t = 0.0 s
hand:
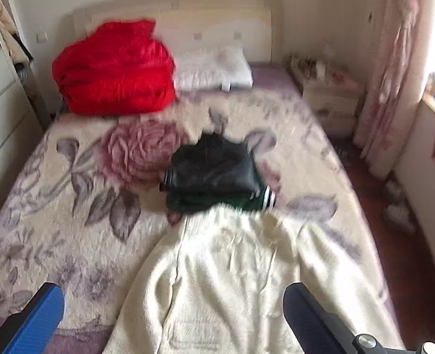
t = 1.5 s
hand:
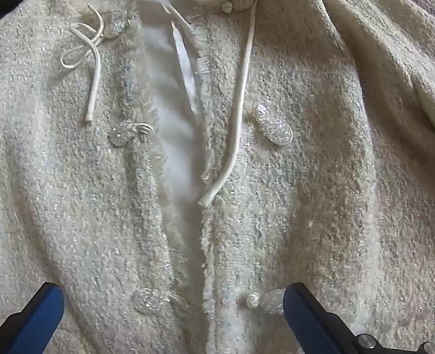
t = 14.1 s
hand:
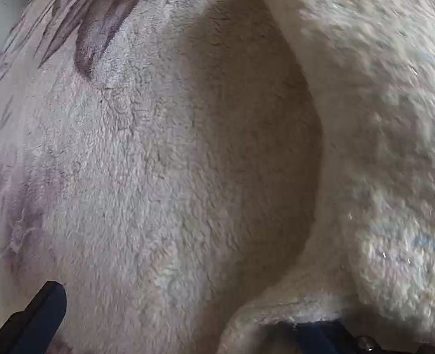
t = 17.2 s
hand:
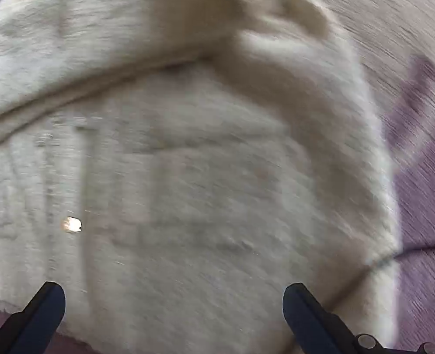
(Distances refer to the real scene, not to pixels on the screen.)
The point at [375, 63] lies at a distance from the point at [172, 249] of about twenty-one centimetres.
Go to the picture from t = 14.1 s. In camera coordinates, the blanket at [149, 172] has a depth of fifteen centimetres.
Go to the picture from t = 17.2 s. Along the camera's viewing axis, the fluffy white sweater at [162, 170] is nineteen centimetres out.
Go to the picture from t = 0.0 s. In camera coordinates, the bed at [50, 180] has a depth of ninety-three centimetres.
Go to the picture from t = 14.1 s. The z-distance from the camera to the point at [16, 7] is seventy-eight centimetres.
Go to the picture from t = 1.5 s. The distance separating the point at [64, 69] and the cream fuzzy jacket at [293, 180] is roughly twenty-two centimetres.
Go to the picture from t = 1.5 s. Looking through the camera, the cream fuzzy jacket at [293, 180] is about seventeen centimetres away.
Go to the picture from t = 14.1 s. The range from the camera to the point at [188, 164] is fourteen centimetres.
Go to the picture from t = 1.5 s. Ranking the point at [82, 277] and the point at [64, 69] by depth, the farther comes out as the point at [64, 69].
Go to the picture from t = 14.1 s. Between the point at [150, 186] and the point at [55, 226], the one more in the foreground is the point at [150, 186].
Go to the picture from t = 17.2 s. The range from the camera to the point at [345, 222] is sixteen centimetres.
